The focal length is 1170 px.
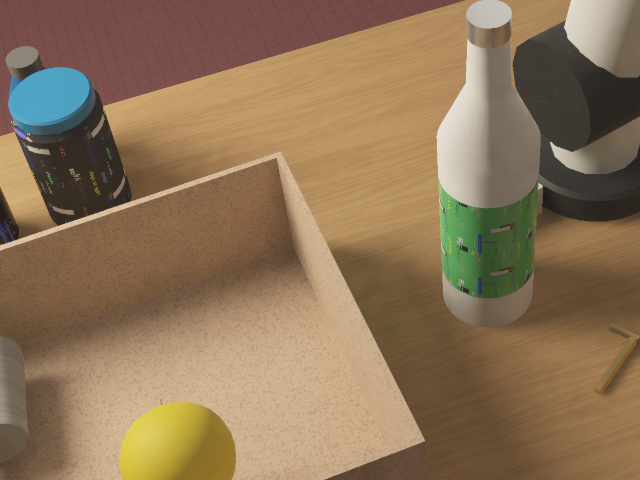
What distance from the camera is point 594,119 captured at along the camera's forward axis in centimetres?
93.7

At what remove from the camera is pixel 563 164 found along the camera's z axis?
1041 mm

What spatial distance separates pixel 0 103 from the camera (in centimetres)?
218.3

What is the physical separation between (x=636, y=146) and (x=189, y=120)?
0.440 metres

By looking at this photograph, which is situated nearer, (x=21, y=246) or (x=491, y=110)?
(x=491, y=110)

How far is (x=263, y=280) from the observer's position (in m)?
1.033

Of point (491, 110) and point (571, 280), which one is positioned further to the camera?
point (571, 280)

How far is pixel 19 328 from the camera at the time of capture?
100.1 centimetres

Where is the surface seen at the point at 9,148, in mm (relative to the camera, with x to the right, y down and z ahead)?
(-314, -93, 1183)

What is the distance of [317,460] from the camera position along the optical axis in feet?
2.985

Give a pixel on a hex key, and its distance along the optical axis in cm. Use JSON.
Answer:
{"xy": [618, 358], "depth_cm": 93.7}

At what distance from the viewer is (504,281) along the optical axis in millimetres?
933

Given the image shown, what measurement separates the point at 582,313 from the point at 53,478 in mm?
452

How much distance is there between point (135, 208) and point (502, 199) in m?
0.298

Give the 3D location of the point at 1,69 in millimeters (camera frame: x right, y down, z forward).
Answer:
(-613, -328, 2248)

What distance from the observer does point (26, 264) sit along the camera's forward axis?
95.1cm

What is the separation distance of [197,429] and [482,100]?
0.302 meters

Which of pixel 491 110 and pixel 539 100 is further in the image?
pixel 539 100
